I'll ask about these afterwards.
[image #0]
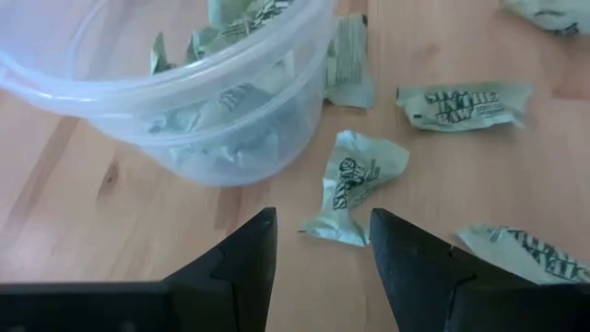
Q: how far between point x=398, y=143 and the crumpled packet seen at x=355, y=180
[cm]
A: 3.1cm
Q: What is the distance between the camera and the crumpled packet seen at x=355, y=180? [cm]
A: 12.9cm
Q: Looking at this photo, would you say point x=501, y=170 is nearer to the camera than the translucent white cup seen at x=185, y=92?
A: nope
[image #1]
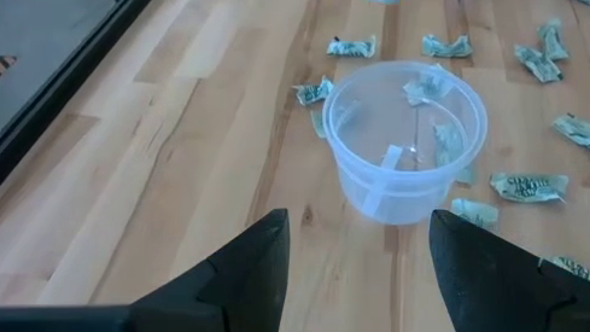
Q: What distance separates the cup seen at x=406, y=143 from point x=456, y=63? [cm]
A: 13.0cm
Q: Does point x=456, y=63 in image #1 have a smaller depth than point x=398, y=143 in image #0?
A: nope
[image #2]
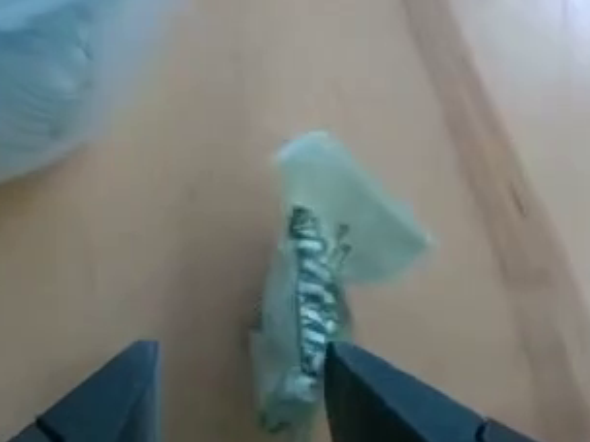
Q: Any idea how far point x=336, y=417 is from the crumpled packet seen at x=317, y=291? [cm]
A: 2.1cm
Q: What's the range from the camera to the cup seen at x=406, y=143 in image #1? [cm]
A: 33.7cm
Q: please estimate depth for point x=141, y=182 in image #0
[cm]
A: 14.8cm
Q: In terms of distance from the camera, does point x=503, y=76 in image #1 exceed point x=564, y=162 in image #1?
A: yep
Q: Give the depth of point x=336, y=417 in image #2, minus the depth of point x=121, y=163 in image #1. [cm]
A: -26.5cm
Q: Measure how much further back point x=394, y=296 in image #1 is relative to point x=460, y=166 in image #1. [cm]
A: 4.0cm
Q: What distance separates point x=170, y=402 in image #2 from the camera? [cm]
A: 10.6cm
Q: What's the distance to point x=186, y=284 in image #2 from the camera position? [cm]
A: 11.4cm
